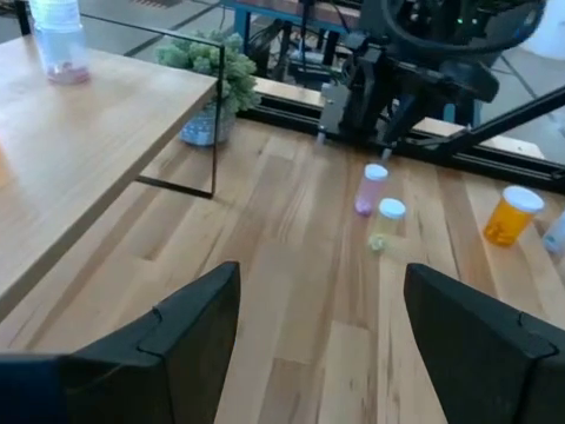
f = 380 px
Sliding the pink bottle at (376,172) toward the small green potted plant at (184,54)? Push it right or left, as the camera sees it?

Left.

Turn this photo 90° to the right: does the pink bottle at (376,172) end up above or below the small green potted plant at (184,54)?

Below.

